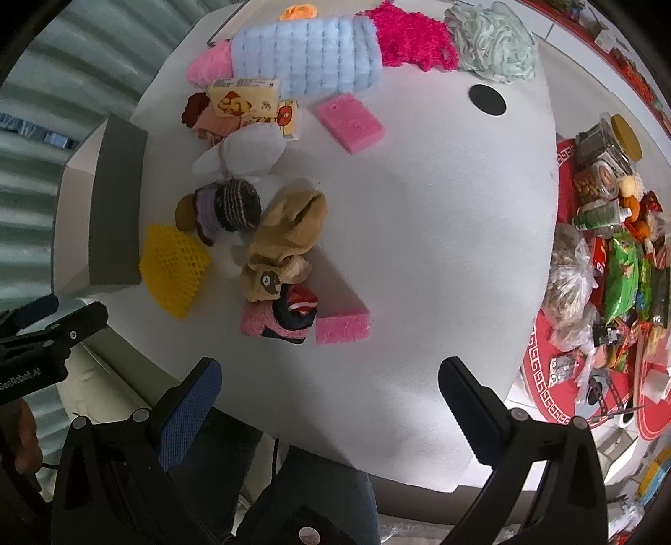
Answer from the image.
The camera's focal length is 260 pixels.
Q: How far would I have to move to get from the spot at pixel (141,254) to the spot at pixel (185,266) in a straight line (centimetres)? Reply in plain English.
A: Straight-line distance, the spot at pixel (141,254) to the spot at pixel (185,266): 12.2 cm.
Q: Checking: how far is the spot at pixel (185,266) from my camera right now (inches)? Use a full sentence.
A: The spot at pixel (185,266) sits 10.0 in from the camera.
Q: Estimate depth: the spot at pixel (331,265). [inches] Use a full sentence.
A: In this image, the depth of the spot at pixel (331,265) is roughly 9.5 in.
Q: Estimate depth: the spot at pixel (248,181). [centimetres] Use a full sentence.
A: From the lens, the spot at pixel (248,181) is about 25.5 cm away.
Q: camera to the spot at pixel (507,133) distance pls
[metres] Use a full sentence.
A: The estimated depth of the spot at pixel (507,133) from the camera is 0.203 m.
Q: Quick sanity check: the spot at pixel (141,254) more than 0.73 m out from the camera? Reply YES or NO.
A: NO.
